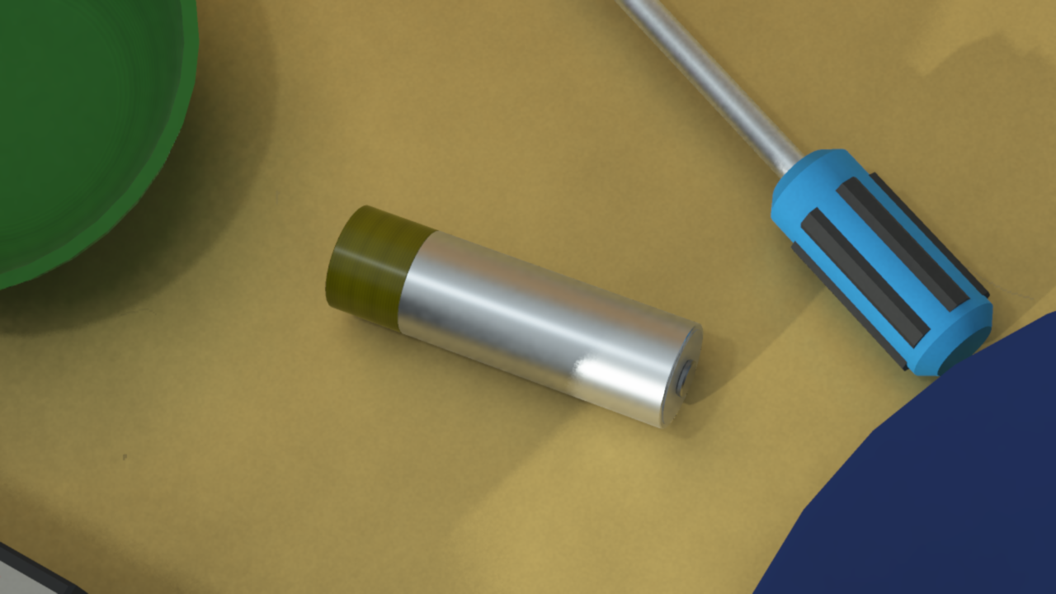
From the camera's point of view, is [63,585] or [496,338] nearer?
[63,585]

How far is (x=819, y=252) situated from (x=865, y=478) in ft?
0.15

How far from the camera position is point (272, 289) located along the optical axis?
560 millimetres

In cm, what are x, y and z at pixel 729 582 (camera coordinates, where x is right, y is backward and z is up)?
(3.8, -52.7, -5.3)

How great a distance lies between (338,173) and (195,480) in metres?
0.07

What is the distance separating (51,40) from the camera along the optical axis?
58.0 cm

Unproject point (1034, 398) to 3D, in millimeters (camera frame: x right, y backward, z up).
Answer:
(91, -509, -18)

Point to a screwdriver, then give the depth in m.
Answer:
(846,223), 0.525 m

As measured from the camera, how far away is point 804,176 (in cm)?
52.9

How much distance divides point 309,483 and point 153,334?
0.04 metres

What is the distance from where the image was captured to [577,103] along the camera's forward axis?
562 mm

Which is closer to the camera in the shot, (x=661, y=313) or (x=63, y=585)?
(x=63, y=585)

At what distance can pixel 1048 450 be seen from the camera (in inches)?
20.07

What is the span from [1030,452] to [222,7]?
0.19 m

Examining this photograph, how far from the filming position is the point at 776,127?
0.54m

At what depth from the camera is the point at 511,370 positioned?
21.06 inches

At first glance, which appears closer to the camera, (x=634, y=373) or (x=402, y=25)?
(x=634, y=373)

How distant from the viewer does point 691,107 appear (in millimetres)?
558
